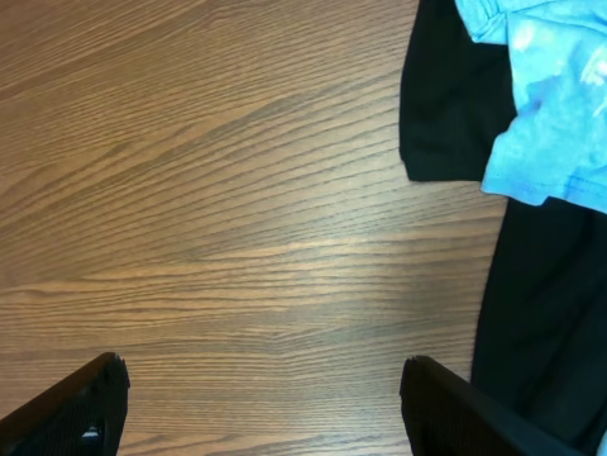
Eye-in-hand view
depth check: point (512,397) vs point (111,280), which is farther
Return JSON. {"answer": "point (111,280)"}
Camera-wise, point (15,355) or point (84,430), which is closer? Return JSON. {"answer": "point (84,430)"}
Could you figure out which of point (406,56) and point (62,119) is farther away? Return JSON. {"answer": "point (62,119)"}
